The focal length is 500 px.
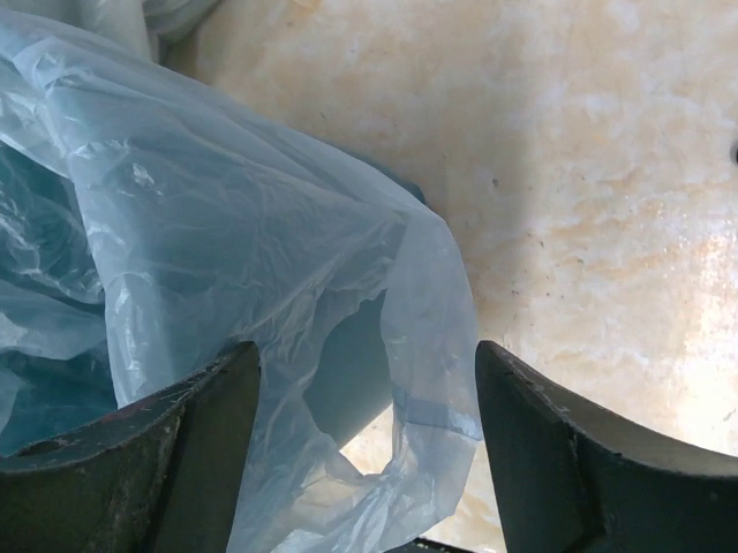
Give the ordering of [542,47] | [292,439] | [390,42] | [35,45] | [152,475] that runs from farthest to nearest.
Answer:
[390,42] > [542,47] > [292,439] > [35,45] > [152,475]

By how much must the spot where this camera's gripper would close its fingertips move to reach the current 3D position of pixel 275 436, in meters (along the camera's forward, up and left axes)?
(0.020, -0.033, 0.031)

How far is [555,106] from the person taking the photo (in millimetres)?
346

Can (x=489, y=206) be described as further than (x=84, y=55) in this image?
Yes

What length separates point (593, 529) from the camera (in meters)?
0.069

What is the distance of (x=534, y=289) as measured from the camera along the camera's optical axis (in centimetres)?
36.7

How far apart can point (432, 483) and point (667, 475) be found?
0.451 ft

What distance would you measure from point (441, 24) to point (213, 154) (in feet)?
0.935

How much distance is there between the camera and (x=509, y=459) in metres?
0.112

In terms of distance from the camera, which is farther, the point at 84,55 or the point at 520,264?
the point at 520,264

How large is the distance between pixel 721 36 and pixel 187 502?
379mm

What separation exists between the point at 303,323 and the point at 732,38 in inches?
12.60

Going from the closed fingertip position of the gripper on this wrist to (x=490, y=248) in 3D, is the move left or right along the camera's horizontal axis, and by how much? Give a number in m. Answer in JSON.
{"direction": "right", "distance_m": 0.093}

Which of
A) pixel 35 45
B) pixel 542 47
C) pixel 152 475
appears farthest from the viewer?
pixel 542 47

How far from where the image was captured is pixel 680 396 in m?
0.333

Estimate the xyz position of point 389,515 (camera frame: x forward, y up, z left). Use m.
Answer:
(0.177, -0.086, -0.007)

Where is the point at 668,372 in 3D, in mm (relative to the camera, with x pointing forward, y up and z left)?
(335, -66, -206)

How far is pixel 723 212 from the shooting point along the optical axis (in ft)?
1.021

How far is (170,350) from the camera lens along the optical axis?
138mm

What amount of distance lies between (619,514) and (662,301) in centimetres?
31.8

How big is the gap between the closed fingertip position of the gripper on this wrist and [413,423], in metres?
0.047

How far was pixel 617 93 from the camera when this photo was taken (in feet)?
1.079

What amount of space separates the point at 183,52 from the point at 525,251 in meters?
0.368

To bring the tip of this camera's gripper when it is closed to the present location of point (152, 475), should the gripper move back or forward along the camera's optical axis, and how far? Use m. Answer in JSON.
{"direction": "back", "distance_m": 0.072}

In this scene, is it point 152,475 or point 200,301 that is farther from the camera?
point 200,301

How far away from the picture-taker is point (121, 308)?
13.7cm

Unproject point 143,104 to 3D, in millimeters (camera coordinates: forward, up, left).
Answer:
(147, 50, 66)
